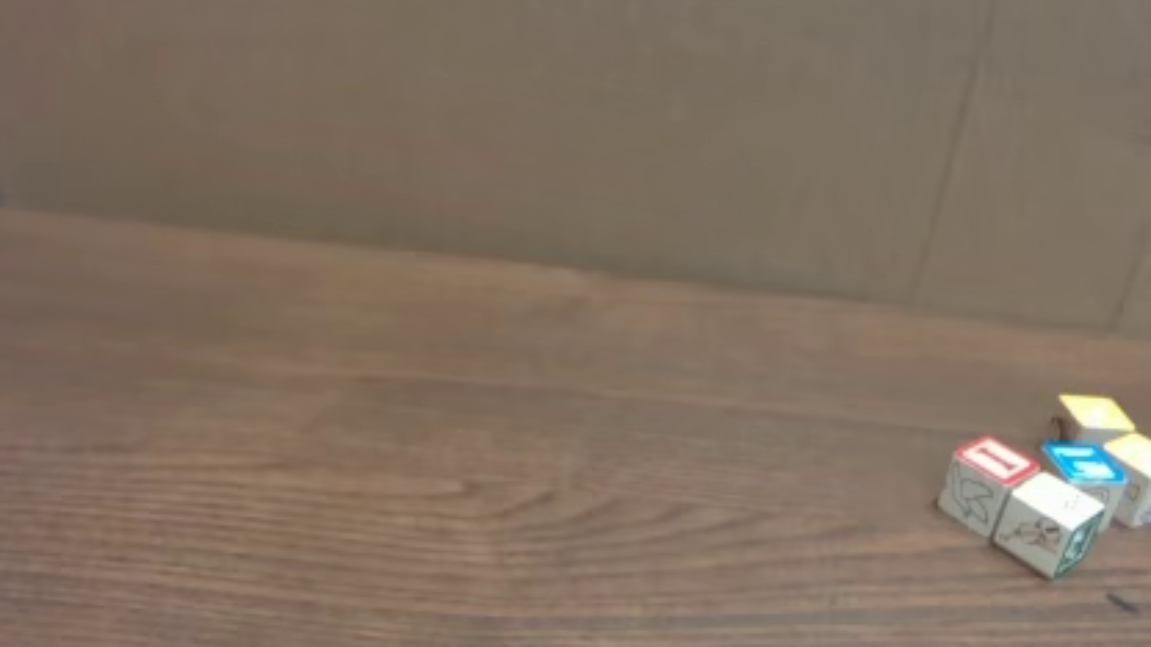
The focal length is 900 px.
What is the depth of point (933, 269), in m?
0.611
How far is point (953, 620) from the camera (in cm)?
35.9
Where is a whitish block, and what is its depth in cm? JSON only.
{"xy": [1052, 518], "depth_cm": 37.3}
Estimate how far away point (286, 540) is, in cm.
35.6
